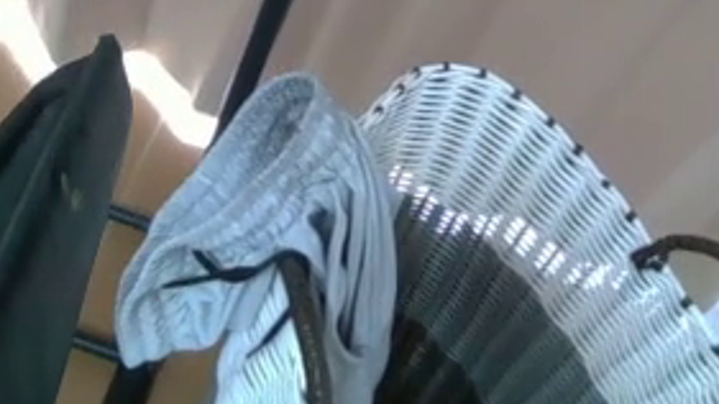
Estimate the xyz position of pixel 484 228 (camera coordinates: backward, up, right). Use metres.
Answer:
(-0.727, -0.023, 0.110)

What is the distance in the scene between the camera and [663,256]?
0.577 m

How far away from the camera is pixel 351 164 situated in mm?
428

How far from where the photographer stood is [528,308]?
27.94 inches

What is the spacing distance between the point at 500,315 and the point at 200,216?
1.251 feet

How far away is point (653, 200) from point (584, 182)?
1.762 feet

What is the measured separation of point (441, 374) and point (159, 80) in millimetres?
486

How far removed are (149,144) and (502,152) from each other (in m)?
0.472

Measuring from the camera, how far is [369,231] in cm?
45.6

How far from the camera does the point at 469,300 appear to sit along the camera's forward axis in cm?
77.5

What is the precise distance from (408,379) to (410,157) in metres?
0.242

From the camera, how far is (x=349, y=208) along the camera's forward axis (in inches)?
17.33

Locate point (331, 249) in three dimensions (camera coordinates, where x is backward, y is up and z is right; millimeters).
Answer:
(-436, -24, -14)

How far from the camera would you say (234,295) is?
0.451 metres

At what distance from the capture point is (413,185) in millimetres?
741

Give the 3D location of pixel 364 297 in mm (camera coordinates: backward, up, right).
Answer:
(-476, -54, 4)

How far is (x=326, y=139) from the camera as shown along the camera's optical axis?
0.417 m
